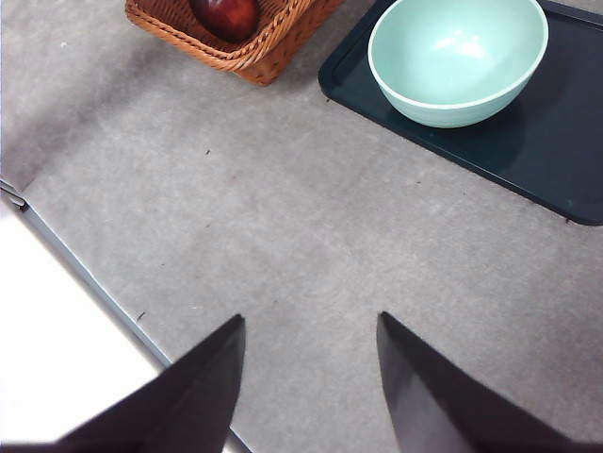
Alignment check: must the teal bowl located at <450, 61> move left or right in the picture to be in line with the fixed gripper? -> left
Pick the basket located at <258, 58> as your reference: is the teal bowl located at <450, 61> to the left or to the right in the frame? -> right
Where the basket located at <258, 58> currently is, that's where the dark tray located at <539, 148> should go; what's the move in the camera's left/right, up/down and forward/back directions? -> left by 20.9 cm / up by 8.1 cm / forward by 4.0 cm
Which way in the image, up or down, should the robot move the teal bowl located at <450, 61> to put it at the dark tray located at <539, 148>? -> down
